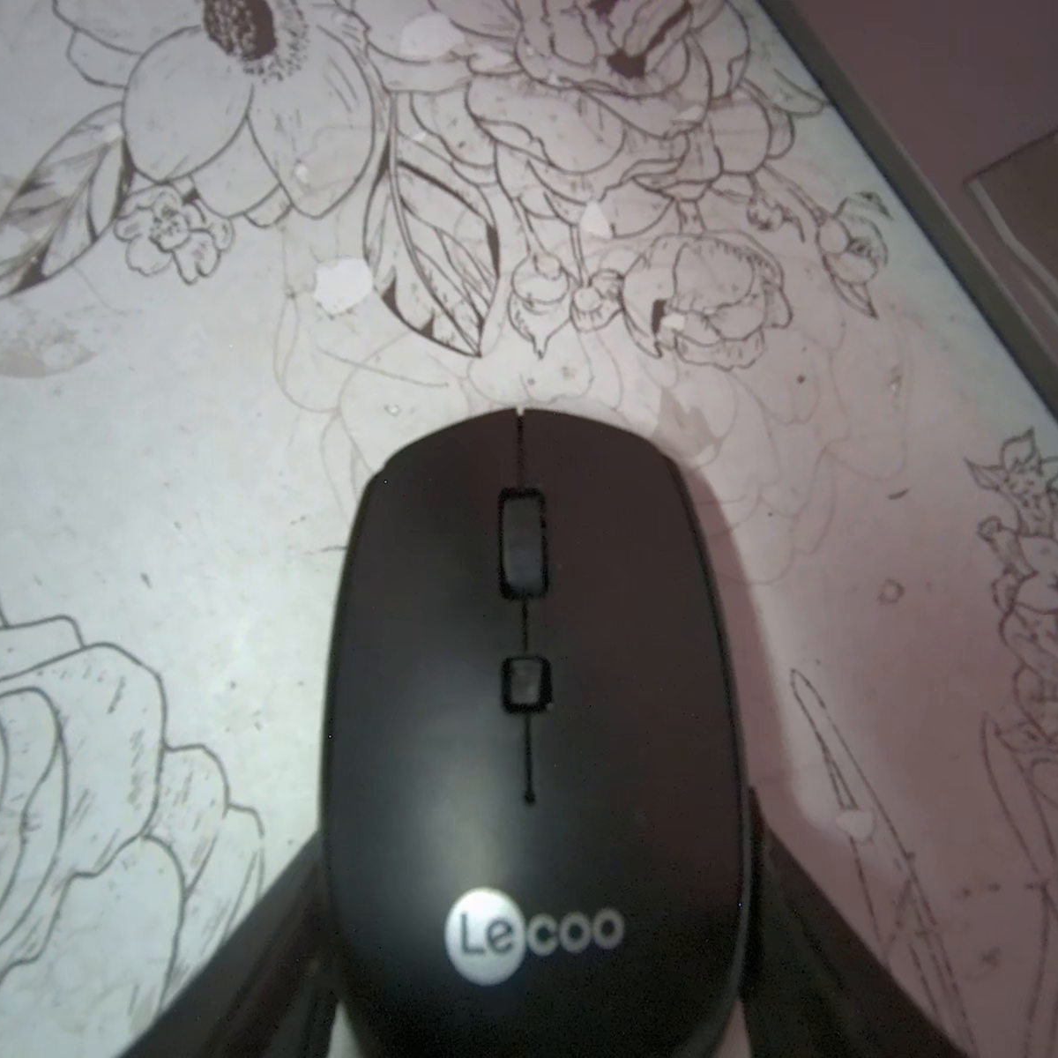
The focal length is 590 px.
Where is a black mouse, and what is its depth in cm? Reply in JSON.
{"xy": [539, 868], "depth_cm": 7.4}
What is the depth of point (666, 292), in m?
0.12
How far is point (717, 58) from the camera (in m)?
0.13
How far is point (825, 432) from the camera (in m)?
0.11
